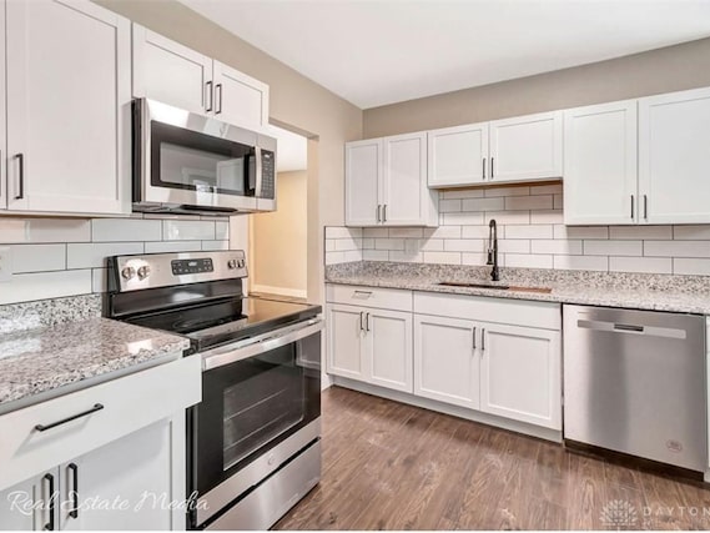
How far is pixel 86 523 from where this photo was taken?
3.51ft

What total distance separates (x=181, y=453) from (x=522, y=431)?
212 centimetres

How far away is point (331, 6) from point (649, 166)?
6.49 feet

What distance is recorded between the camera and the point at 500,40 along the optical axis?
2.46 m

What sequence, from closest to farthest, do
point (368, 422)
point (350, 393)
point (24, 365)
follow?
point (24, 365) → point (368, 422) → point (350, 393)

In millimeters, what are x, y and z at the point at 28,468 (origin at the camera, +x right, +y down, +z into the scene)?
(-749, 463, 892)

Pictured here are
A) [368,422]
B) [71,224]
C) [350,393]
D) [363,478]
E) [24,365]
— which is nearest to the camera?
[24,365]

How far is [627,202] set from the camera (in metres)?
2.43

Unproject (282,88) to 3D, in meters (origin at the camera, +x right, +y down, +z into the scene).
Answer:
(-0.49, -1.21, 2.72)

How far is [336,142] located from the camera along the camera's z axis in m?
3.34

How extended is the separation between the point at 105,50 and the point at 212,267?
1051mm

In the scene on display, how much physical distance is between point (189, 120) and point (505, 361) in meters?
2.20

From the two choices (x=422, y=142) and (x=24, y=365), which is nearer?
(x=24, y=365)

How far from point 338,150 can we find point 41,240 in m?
2.34

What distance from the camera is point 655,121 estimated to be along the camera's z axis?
234 centimetres

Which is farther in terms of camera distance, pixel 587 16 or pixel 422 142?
pixel 422 142

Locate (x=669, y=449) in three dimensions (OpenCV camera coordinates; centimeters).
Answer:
(159, 93, 210)

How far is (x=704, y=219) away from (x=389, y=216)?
190 cm

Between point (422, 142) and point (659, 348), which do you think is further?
point (422, 142)

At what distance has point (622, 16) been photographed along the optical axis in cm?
222

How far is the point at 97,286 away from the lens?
5.42ft

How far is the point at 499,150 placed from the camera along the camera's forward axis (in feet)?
9.16

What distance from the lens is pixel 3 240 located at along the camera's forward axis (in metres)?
1.38
